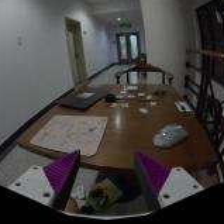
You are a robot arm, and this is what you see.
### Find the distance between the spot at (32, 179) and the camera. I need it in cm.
7.6 cm

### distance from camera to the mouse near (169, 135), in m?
0.334 m

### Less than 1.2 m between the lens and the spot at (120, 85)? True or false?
true

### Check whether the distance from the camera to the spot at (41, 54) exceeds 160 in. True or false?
false

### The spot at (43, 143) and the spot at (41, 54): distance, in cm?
221.5 cm

